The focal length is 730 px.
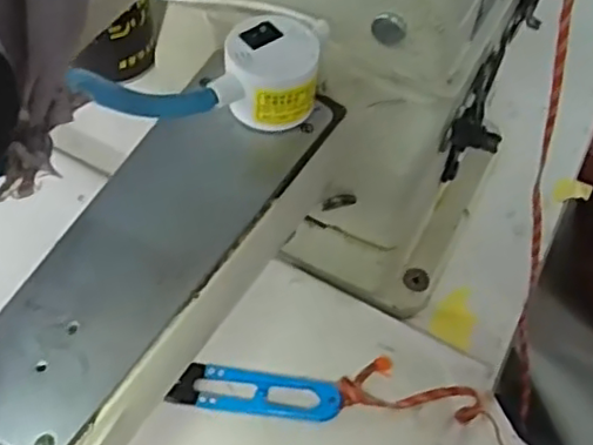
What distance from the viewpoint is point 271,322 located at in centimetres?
40.1

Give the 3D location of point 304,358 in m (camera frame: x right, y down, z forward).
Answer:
(0.005, 0.072, 0.393)

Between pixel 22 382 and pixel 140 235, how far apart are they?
0.06 m

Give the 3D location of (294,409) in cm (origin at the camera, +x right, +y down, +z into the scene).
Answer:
(0.0, 9.1, 36.5)

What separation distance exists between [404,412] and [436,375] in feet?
0.08

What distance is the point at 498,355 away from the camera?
0.42 meters

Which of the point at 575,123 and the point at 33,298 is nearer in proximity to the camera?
the point at 33,298

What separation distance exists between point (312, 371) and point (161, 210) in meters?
0.16

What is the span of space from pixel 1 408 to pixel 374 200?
186 mm

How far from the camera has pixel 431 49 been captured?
0.965 feet

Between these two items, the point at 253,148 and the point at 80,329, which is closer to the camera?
the point at 80,329

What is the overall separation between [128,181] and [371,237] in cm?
14.5

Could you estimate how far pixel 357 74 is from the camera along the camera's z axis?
31.2cm

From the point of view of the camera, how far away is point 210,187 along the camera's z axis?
0.28m

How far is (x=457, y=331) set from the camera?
1.389 ft

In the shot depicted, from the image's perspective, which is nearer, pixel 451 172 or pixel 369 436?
pixel 369 436

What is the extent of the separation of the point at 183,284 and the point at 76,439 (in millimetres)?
59

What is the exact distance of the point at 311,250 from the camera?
1.393ft

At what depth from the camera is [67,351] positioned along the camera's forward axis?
0.783ft

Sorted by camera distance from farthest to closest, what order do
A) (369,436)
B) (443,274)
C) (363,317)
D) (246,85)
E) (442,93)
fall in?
(443,274), (363,317), (369,436), (442,93), (246,85)

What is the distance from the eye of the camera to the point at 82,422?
0.23 m

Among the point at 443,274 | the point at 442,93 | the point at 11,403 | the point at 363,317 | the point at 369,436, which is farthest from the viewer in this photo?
the point at 443,274

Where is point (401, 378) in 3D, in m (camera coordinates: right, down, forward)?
(0.054, 0.079, 0.375)
